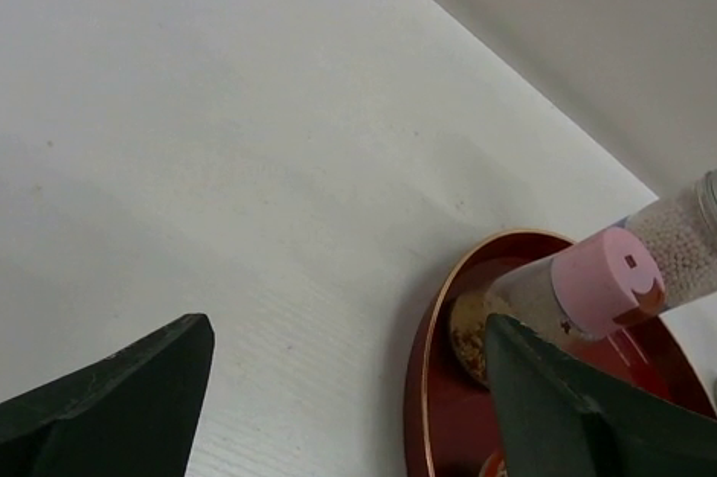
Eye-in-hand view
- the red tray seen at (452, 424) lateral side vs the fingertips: Right
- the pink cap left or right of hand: Right
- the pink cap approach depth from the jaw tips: 8.5 cm
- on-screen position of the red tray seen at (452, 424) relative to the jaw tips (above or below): Below
